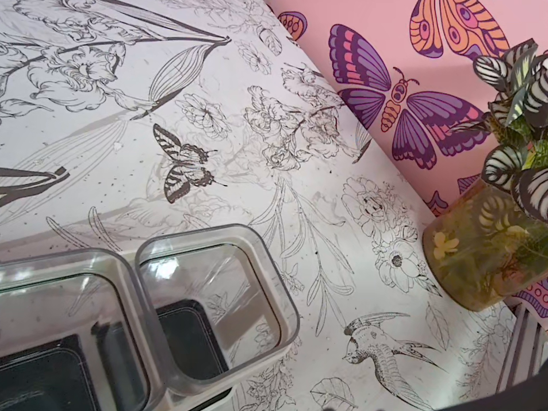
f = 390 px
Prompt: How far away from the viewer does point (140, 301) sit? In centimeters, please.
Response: 20.2

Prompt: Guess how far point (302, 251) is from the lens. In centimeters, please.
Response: 42.3

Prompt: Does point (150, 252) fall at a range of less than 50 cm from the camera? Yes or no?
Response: yes

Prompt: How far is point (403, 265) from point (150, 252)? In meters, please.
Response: 0.364

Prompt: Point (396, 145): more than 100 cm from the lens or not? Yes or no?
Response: no

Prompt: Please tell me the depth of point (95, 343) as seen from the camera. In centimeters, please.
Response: 27.3

